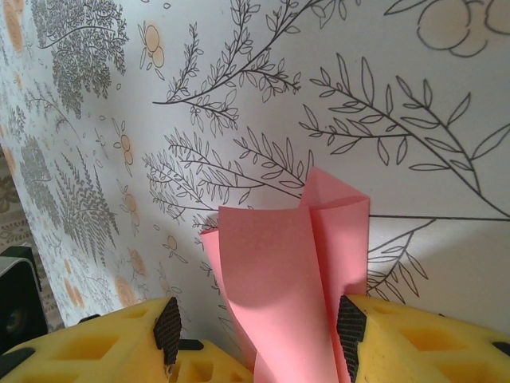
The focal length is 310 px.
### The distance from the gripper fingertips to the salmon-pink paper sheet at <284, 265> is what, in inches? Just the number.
0.7

